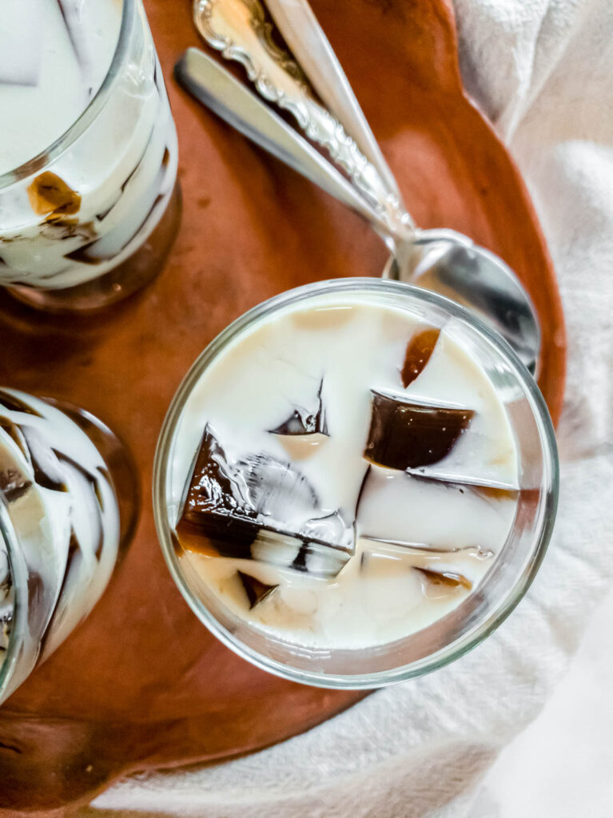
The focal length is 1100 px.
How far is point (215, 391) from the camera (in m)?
0.236
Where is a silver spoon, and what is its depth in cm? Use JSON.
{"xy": [324, 173], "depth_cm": 27.3}
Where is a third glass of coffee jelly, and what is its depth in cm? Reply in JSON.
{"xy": [356, 482], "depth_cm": 22.9}
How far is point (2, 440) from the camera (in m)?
0.234
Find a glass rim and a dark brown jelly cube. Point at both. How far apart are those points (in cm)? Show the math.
Glass rim: at (460, 641), depth ≈ 23.9 cm
Dark brown jelly cube: at (411, 432), depth ≈ 22.6 cm
Difference in the image plane ≈ 4.7 cm
Depth difference = 23.9 - 22.6 = 1.3 cm
Straight-line distance = sqrt(difference in the image plane^2 + depth difference^2) = sqrt(4.7^2 + 1.3^2) = 4.9 cm
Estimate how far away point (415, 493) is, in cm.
23.2
